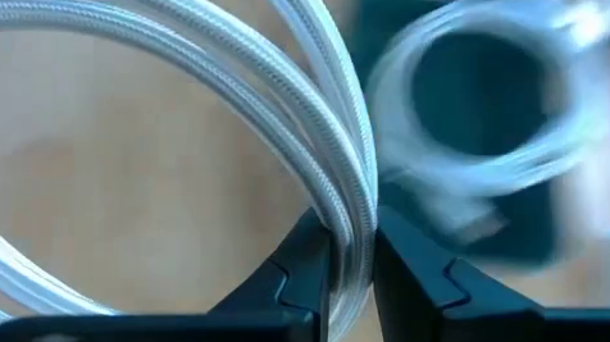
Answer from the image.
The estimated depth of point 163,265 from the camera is 252 mm.
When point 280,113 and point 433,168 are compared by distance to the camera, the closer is point 280,113.
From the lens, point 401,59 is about 275 mm away.
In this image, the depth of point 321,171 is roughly 86 mm.
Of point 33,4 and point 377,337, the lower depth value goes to point 33,4.
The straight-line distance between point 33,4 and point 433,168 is 219 mm.
